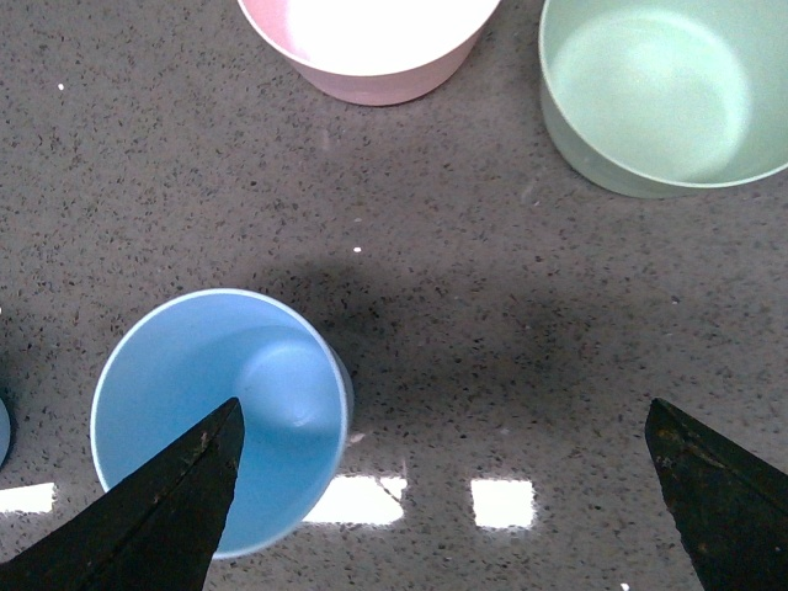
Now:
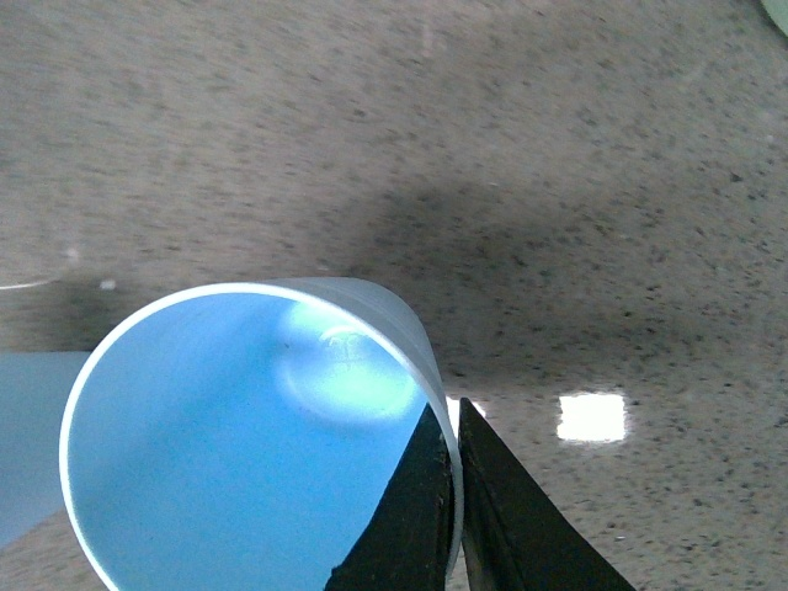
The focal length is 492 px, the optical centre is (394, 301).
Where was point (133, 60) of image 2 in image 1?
[58, 119]
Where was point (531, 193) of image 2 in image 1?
[386, 259]
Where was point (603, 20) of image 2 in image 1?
[446, 134]
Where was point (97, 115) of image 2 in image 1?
[15, 160]
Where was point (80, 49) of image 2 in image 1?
[9, 104]
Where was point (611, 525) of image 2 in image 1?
[441, 546]
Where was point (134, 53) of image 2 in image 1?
[60, 113]
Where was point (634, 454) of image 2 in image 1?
[461, 481]
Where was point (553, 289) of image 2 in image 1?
[400, 338]
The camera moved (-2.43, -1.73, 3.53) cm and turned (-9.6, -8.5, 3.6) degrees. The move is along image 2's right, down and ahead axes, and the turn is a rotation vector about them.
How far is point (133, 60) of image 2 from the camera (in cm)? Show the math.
In image 1: (58, 119)
Lens distortion: small
Corrected for the turn = (58, 119) rotated by (9.6, 8.5, -3.6) degrees = (124, 59)
Shift in x = 124 − 133 = -9 px, too small to triangulate
Estimated depth ≈ 21.4 cm
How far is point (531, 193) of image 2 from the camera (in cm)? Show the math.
In image 1: (386, 259)
Lens distortion: small
Corrected for the turn = (386, 259) rotated by (9.6, 8.5, -3.6) degrees = (455, 171)
Shift in x = 455 − 531 = -76 px
Pixels from centre = 455 − 394 = 61 px
Depth = (focal length × move right − pixels from centre × move ahead) ÷ shift = (492 × (-2.43) − 61 × 3.53) ÷ (-76) = (-1195.56 − 215.33) ÷ (-76) = -1410.89 ÷ (-76) = 18.6 cm
